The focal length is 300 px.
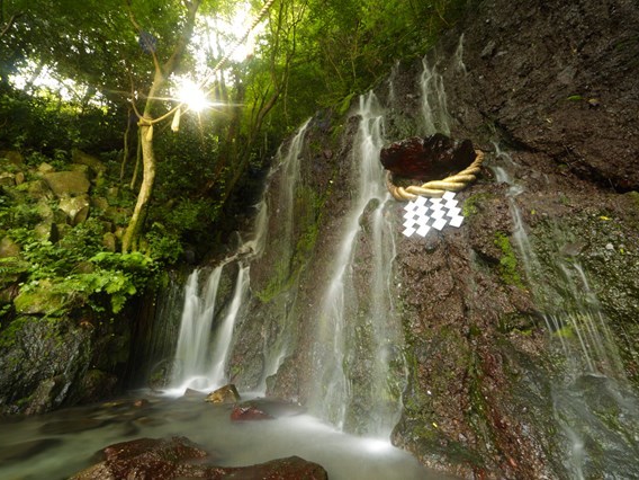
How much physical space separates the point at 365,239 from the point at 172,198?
7360 millimetres

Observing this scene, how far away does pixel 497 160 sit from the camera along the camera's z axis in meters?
5.20

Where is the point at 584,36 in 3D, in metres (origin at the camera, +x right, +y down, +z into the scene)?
(4.52, -3.47, 5.13)

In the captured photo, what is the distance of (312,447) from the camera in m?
3.51

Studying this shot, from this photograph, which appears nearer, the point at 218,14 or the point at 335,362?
the point at 335,362

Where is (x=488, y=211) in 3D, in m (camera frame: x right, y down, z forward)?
(2.30, -0.39, 4.06)

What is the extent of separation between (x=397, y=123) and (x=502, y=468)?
6528 mm

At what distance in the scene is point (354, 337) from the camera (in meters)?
4.49

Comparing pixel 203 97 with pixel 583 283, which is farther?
pixel 203 97

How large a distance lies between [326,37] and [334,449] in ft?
37.7

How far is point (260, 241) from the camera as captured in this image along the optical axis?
9.57 meters

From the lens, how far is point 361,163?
671 cm

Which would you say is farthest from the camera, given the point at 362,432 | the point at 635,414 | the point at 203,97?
the point at 203,97

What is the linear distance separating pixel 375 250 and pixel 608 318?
9.03 feet

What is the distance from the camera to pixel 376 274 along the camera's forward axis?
15.3 feet

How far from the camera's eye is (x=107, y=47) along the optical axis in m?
9.13

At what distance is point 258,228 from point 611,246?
8971mm

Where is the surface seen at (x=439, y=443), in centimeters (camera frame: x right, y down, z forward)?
(121, 206, 302)

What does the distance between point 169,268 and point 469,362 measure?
699 centimetres

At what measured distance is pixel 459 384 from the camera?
3268mm

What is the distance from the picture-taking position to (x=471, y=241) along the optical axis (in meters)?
3.99

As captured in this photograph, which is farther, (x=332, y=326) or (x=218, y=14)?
(x=218, y=14)

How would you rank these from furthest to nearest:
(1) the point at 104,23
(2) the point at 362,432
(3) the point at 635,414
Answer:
(1) the point at 104,23
(2) the point at 362,432
(3) the point at 635,414
